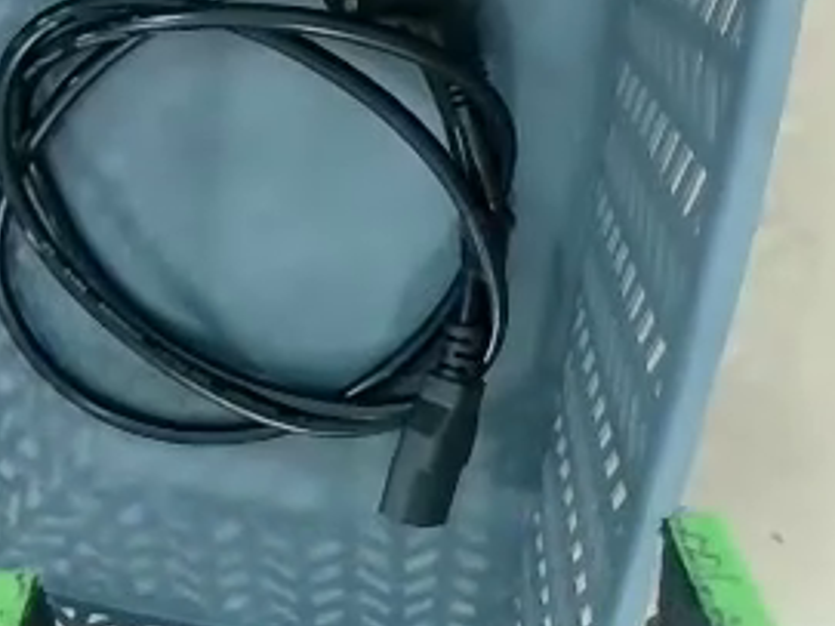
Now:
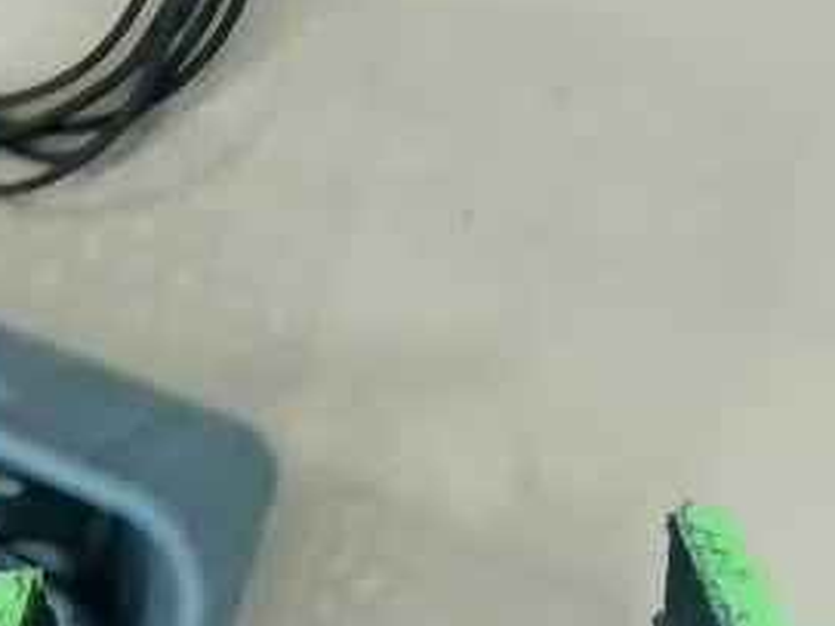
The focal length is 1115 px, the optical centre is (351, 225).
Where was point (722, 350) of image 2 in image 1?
out of view
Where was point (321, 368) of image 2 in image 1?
out of view
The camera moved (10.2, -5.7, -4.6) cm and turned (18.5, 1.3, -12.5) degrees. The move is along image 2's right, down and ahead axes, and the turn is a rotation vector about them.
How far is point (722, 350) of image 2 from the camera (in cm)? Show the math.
Same point in image 1: out of view, so can't triangulate
Estimated depth ≈ 32.7 cm
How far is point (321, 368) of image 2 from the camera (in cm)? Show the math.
Same point in image 1: out of view, so can't triangulate
Estimated depth ≈ 34.4 cm
